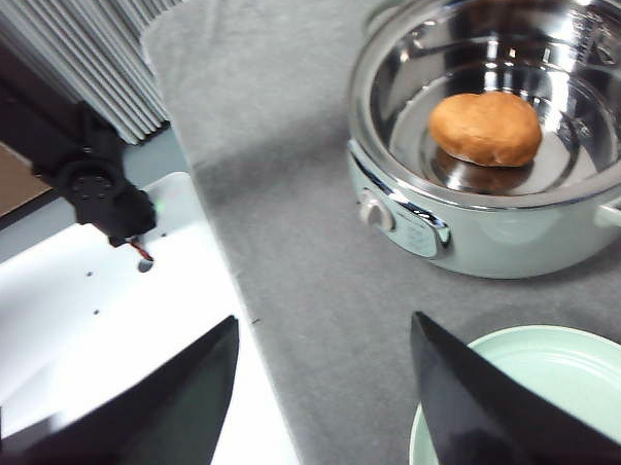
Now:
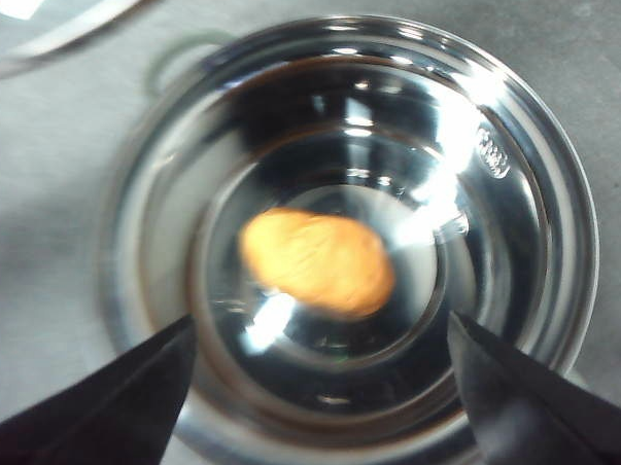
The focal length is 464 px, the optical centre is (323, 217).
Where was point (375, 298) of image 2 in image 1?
[531, 140]
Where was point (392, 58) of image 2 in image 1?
out of view
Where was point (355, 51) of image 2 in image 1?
out of view
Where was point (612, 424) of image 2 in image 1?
on the gripper
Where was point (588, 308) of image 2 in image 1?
out of view
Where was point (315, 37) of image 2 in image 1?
out of view
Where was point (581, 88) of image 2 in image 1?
out of view
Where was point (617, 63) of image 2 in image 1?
out of view
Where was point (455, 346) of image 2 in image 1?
on the gripper
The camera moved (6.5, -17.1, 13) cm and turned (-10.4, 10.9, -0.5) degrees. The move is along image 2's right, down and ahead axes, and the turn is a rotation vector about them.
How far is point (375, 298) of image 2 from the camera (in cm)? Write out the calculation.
In image 1: (531, 140)
Lens distortion: small
With the camera's turn undone = (531, 140) rotated by (10.4, -10.9, 0.5) degrees = (440, 59)
Disparity in y = 59 - 298 = -239 px
Pixels from centre = 59 - 217 = -158 px
Depth = (focal length * move down - pixels from centre * move ahead) / disparity = (464 * (-17.1) - (-158) * 13) / (-239) = (-7934.4 - (-2054)) / (-239) = -5880.4 / (-239) = 24.6 cm
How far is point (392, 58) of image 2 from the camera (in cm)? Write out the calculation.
In image 1: out of view, so can't triangulate
Depth by eye ≈ 24.4 cm
